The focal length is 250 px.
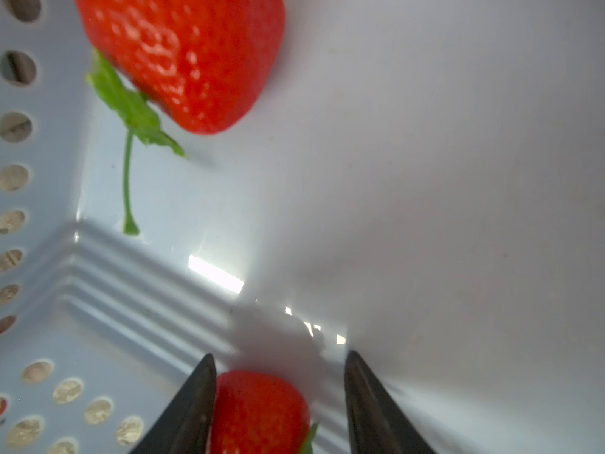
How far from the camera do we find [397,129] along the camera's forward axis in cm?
7.1

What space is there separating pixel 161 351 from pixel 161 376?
0.56 inches

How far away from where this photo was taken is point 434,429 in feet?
0.33

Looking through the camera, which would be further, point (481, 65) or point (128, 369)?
point (128, 369)

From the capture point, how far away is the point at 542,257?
76mm

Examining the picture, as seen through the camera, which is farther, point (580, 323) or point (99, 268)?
point (99, 268)

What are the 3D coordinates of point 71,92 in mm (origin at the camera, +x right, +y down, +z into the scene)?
(-73, -39, 74)

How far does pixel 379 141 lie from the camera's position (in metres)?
0.07

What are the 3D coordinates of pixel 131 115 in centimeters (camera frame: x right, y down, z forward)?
(-4.3, -2.6, 6.0)

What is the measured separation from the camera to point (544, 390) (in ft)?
0.29

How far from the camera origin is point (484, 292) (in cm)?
8.1

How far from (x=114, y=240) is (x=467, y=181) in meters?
0.12

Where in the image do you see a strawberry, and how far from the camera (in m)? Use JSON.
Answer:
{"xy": [258, 409], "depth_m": 0.088}

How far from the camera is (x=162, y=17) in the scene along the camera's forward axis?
4.8cm

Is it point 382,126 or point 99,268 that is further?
point 99,268

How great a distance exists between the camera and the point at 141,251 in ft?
0.31

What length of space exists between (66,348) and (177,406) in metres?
0.09

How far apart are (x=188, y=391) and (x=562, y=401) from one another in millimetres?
118
